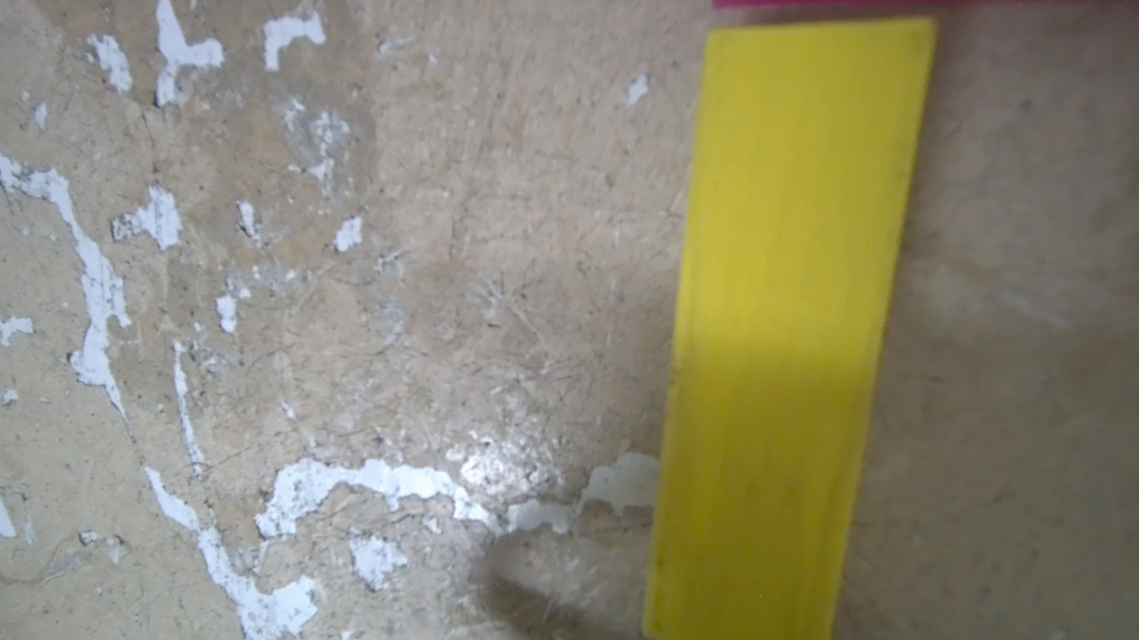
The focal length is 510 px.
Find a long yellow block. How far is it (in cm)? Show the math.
Position in the image: (813, 97)
Opposite edges: (676, 318), (879, 352)
Size in pixels = sqrt((879 - 676)**2 + (352 - 318)**2) = 206 px
Physical size ~ 2.8 cm
Depth = focal length * physical size / size in pixels = 510 * 2.8 / 206 = 6.9 cm
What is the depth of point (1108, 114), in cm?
7.2
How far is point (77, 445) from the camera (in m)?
0.15
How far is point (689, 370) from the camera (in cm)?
8.0
